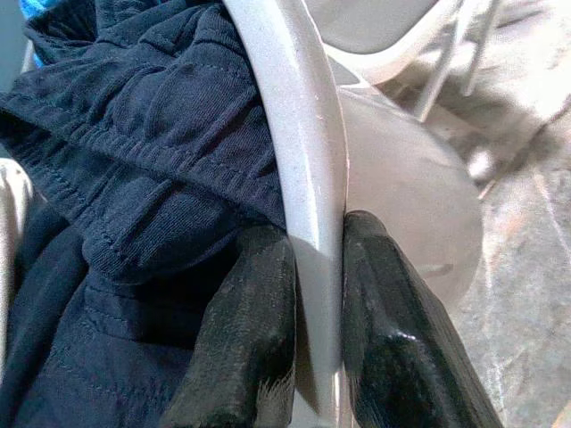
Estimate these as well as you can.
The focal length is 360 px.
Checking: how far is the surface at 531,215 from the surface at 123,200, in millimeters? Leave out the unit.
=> 842
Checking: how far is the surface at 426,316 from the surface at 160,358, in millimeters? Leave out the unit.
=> 76
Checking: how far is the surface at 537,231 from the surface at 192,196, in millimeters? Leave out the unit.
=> 825
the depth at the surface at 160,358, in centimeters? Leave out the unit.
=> 10.2
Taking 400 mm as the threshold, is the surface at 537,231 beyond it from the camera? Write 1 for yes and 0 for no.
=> 1
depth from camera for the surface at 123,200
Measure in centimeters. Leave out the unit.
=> 9.4
